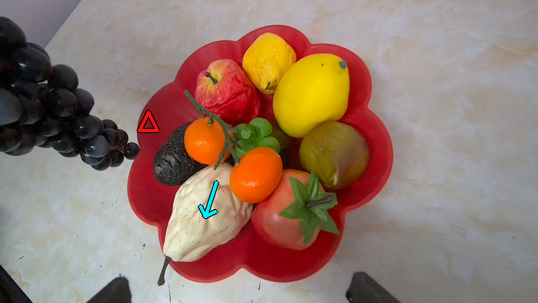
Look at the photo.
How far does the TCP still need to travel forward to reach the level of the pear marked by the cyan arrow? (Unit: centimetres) 8.3
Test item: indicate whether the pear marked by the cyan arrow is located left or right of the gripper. left
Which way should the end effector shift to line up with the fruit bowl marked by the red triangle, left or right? left
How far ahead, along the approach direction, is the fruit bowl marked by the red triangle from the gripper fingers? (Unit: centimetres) 20.0
